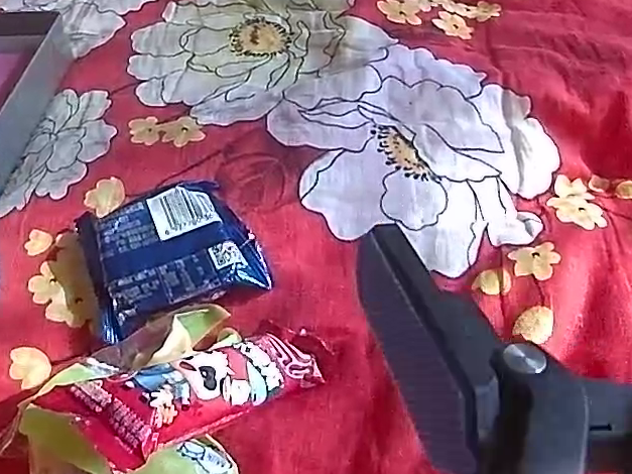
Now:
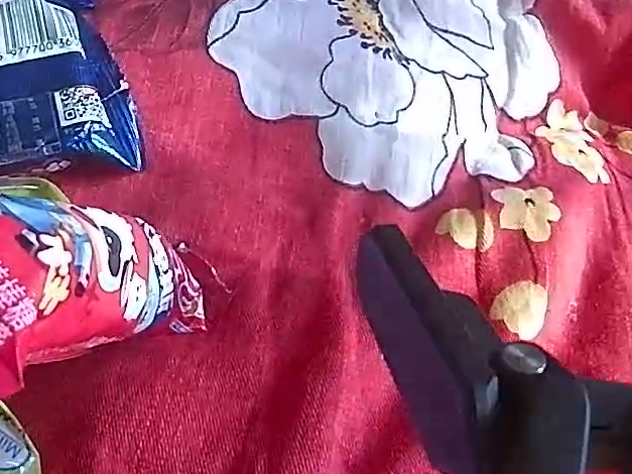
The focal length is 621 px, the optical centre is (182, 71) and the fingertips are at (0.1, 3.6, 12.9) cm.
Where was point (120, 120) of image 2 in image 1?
[253, 259]
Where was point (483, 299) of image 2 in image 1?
[507, 326]
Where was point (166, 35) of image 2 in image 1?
[272, 197]
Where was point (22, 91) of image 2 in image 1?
[187, 252]
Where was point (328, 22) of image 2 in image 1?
[379, 165]
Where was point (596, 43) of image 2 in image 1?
[584, 124]
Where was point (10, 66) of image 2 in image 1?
[175, 237]
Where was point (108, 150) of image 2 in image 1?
[249, 279]
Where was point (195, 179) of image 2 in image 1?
[308, 286]
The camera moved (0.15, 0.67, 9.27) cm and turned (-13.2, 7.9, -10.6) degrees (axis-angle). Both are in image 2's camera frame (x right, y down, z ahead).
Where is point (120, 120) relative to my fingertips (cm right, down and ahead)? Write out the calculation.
Same point in image 1: (253, 259)
Lens distortion: small
Corrected for the turn = (253, 259) rotated by (13.2, -7.9, 10.6) degrees = (145, 112)
Parallax in x = 145 − 120 = 25 px
Pixels from centre = 145 − 182 = -37 px
Depth = (focal length × move right − pixels from centre × move ahead) ÷ parallax = (621 × 0.15 − (-37) × 9.27) ÷ 25 = (93.15 − (-342.99)) ÷ 25 = 436.14 ÷ 25 = 17.4 cm
Right of the camera = (x − centre x) × depth ÷ focal length = (120 − 182) × 17.4 ÷ 621 = -1.7 cm
Down from the camera = (y − centre y) × depth ÷ focal length = (120 − 71) × 17.4 ÷ 621 = 1.4 cm
From the fingertips = (right, down, depth) − fingertips = (-1.7, 1.4, 17.4) − (0.1, 3.6, 12.9) = (-1.8, -2.2, 4.5) cm
Between the fingers? no
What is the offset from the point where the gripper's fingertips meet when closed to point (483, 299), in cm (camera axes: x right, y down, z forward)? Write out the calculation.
Same point in image 1: (507, 326)
Lens distortion: too large to triangulate
Depth by eye ≈ 13.8 cm
Right of the camera ≈ 7.7 cm
Down from the camera ≈ 5.8 cm
From the fingertips = (right, down, depth) − fingertips = (7.7, 5.8, 13.8) − (0.1, 3.6, 12.9) = (7.6, 2.2, 0.9) cm
Between the fingers? no
